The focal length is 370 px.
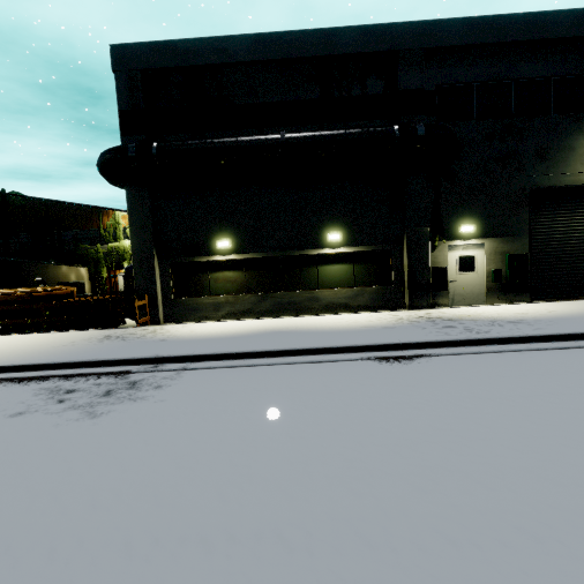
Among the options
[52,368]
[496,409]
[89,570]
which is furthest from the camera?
[52,368]

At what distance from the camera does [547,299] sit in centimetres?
1536

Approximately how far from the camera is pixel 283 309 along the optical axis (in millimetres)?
15195

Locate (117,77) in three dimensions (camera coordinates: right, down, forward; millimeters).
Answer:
(-6817, -8320, 14379)

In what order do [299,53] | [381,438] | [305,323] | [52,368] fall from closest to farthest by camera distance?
[381,438] → [52,368] → [305,323] → [299,53]

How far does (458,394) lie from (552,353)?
3584mm

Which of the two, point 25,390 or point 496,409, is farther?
point 25,390

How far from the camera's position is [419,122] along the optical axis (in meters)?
13.6

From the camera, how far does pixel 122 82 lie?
1440 centimetres

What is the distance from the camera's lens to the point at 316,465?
410cm

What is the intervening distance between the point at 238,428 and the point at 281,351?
145 inches

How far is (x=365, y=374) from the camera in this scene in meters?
7.34

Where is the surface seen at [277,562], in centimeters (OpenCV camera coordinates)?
(-11, 205, 278)

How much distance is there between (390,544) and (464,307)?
12531 mm

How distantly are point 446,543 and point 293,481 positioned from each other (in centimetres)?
151

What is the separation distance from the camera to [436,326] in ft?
34.8

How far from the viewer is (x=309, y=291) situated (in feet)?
49.6

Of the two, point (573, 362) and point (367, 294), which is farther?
point (367, 294)

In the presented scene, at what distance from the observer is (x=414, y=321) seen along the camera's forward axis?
11579mm

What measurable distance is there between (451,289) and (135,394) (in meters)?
12.7

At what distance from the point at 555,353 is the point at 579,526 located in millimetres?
6073

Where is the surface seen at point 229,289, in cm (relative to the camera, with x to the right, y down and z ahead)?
(-261, -10, 1527)
